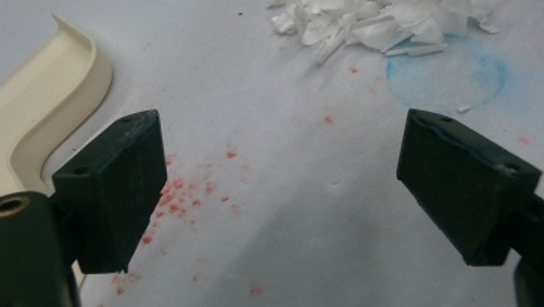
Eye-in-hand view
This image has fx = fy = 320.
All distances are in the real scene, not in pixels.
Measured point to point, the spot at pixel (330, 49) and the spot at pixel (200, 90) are 6.9 centimeters apart.
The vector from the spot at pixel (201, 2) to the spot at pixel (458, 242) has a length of 20.0 centimeters.
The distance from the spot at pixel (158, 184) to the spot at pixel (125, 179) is 2.1 centimeters.
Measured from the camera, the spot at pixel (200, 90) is 16.9 centimeters away.
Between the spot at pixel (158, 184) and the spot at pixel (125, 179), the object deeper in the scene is the spot at pixel (158, 184).
